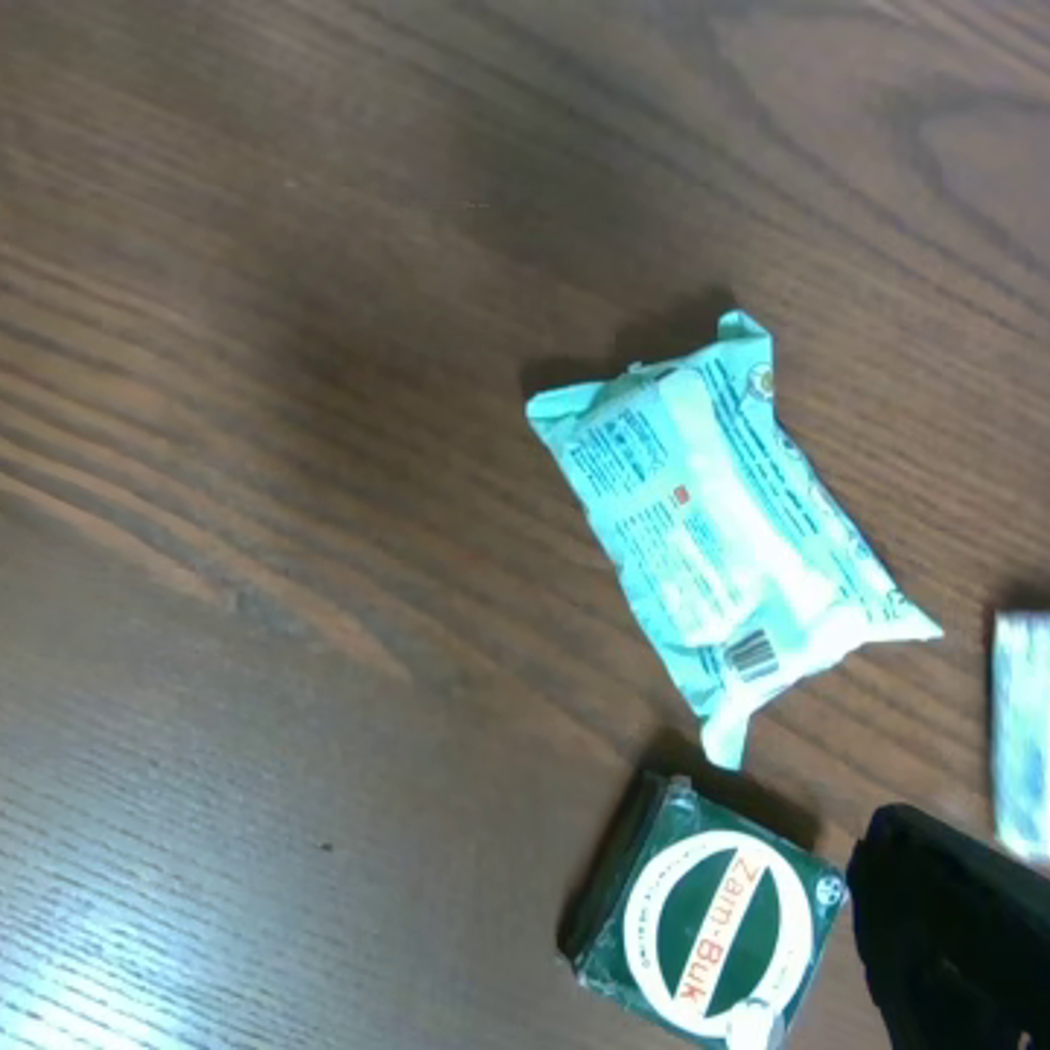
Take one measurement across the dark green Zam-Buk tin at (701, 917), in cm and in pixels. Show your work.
Real size ≈ 6.6 cm
Edges: (598, 865), (814, 975)
Apparent size = sqrt((814 - 598)^2 + (975 - 865)^2) = 242 px
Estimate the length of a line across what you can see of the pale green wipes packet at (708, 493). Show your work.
Real size ≈ 10.1 cm
Edges: (636, 368), (811, 672)
Apparent size = sqrt((811 - 636)^2 + (672 - 368)^2) = 351 px
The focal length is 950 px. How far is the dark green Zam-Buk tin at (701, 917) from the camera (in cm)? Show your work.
Depth = focal length * real size / apparent size = 950 * 6.6 / 242 = 25.9 cm
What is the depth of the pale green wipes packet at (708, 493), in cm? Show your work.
Depth = focal length * real size / apparent size = 950 * 10.1 / 351 = 27.3 cm
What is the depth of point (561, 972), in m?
0.286
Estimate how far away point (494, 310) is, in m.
0.314
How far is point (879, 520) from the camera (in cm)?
31.7
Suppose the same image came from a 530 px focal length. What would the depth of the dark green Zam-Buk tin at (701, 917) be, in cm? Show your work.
Depth = focal length * real size / apparent size = 530 * 6.6 / 242 = 14.5 cm
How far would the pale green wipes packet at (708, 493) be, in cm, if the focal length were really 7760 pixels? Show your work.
Depth = focal length * real size / apparent size = 7760 * 10.1 / 351 = 223.3 cm
